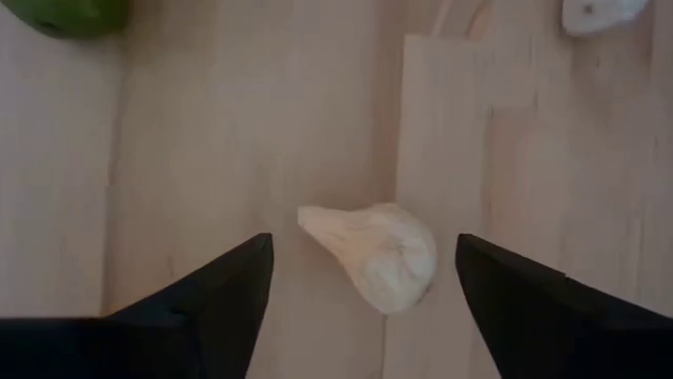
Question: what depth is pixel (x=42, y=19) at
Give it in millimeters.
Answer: Roughly 135 millimeters.

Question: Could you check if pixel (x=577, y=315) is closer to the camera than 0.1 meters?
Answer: Yes.

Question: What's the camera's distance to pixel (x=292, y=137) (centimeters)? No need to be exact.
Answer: Roughly 17 centimeters.

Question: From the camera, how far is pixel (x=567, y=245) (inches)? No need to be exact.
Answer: Roughly 7 inches.

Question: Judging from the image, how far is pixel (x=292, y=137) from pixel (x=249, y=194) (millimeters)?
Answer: Roughly 35 millimeters.

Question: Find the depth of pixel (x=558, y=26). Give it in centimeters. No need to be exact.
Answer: Roughly 18 centimeters.

